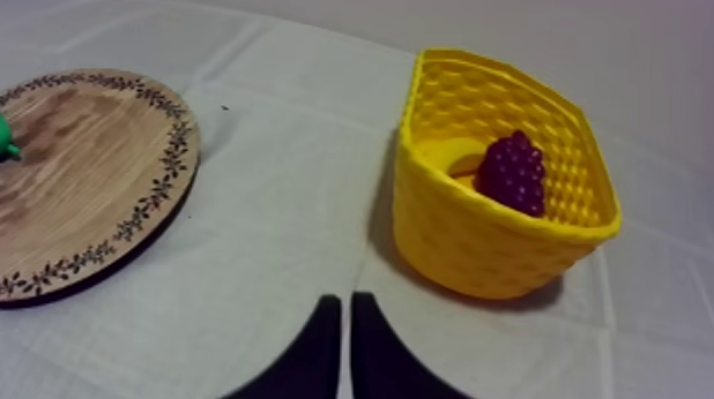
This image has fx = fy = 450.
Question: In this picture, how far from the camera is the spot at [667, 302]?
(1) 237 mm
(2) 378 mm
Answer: (2) 378 mm

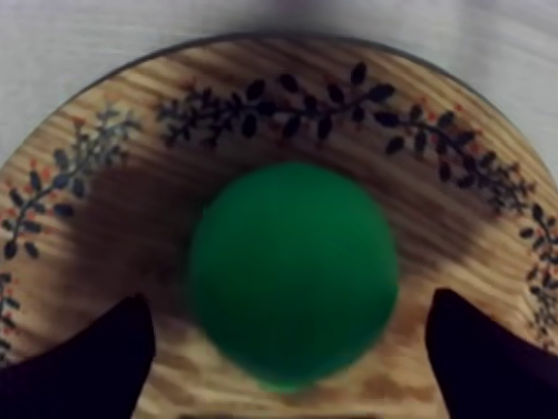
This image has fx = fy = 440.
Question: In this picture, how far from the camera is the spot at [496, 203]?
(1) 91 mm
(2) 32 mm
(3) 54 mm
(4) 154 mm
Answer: (4) 154 mm

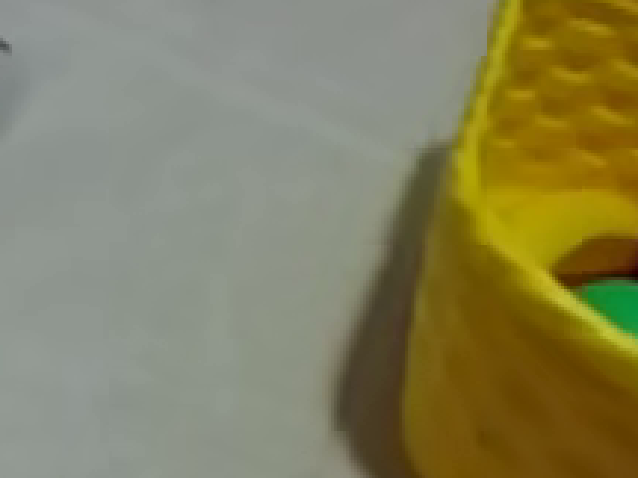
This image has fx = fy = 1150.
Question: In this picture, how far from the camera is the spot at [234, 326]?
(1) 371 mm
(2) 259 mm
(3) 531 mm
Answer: (1) 371 mm

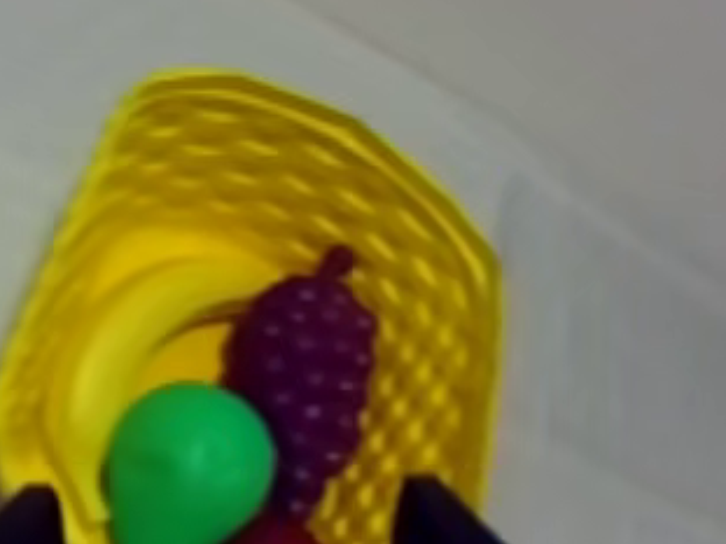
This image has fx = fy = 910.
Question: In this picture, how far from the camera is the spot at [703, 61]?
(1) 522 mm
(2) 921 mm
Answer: (1) 522 mm

